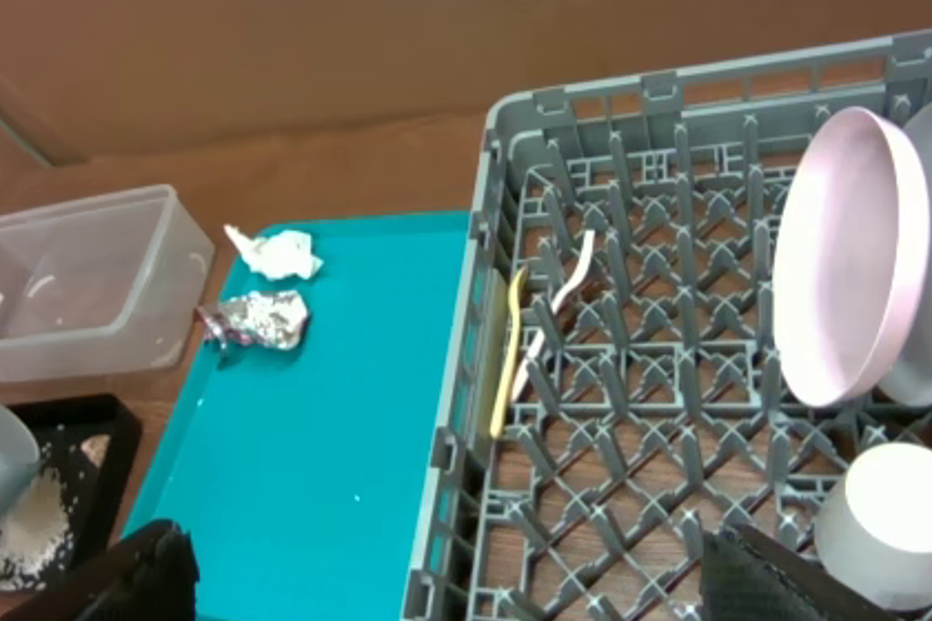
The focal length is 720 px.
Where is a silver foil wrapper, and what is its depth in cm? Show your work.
Position in the image: (258, 320)
Edges: (206, 324), (307, 318)
Size in the image = √((307 - 206)² + (324 - 318)²) = 101 px
Physical size ≈ 9.9 cm
Distance from the camera = focal length × physical size / size in the image = 720 × 9.9 / 101 = 70.6 cm
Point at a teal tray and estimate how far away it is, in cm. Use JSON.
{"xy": [287, 469], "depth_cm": 63.4}
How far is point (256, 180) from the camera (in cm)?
88.7
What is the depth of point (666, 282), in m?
0.60
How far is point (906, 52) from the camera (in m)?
0.55
